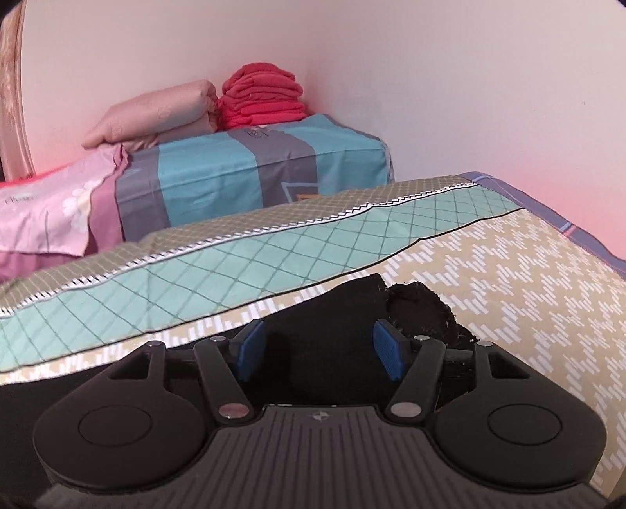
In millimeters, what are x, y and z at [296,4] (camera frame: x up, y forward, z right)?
(1094, 938, -98)

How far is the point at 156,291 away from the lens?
0.22 m

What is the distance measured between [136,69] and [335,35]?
0.81 meters

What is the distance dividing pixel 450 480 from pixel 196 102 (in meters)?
1.01

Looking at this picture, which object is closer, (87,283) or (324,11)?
(87,283)

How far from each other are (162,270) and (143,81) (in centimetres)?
112.3

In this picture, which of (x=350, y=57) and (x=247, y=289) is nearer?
(x=247, y=289)

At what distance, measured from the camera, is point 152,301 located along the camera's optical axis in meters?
0.21

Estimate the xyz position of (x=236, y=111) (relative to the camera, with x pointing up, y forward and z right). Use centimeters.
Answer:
(55.4, 100.9, -32.0)

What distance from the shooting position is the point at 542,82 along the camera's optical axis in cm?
34.2

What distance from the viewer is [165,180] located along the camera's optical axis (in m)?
0.62

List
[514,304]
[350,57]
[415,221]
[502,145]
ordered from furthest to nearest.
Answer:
1. [350,57]
2. [502,145]
3. [415,221]
4. [514,304]

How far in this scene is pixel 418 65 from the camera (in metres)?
0.62

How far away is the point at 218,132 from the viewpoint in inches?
39.32

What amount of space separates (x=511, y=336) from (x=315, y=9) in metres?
1.36

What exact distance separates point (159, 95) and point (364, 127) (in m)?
0.71

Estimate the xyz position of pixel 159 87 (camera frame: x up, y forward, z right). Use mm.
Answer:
(679, 925, -654)

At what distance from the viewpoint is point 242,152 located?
2.399 feet

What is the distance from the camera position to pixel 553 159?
0.39m

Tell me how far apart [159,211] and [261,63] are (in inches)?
30.26

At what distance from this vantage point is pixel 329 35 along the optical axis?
36.18 inches

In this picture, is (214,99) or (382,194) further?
(214,99)

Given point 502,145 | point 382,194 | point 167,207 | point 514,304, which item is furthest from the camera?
point 167,207
